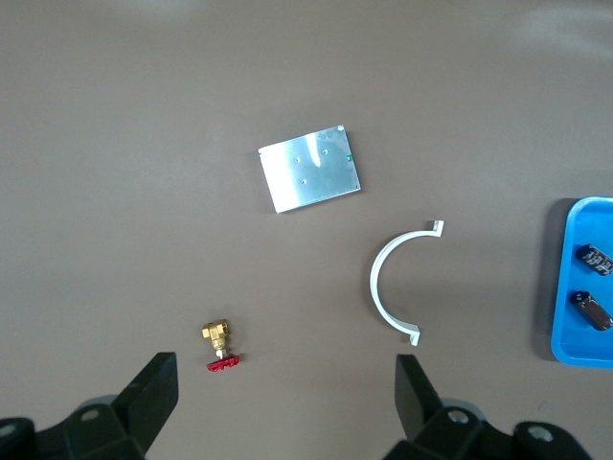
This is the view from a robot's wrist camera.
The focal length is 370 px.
how far forward along the tool axis is the metal plate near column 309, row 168 relative to the finger tips -> about 39.5 cm
Tell me how to nudge the arm so it's aiming right at the metal plate. -> right 1.0 cm, then up 12.5 cm
